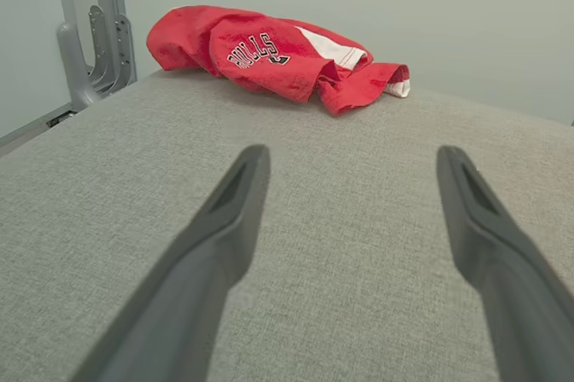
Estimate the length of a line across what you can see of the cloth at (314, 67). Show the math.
True size: about 27.9 cm
Opposite edges: (155, 25), (407, 92)
Size in pixels = sqrt((407 - 155)^2 + (92 - 25)^2) = 261 px
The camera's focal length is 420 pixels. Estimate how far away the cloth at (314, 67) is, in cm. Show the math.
Depth = focal length * true size / size in pixels = 420 * 27.9 / 261 = 44.9 cm
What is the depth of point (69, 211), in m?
0.258
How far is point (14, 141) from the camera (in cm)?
71.2
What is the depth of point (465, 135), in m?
0.400
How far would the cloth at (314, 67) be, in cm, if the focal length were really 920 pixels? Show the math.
Depth = focal length * true size / size in pixels = 920 * 27.9 / 261 = 98.3 cm
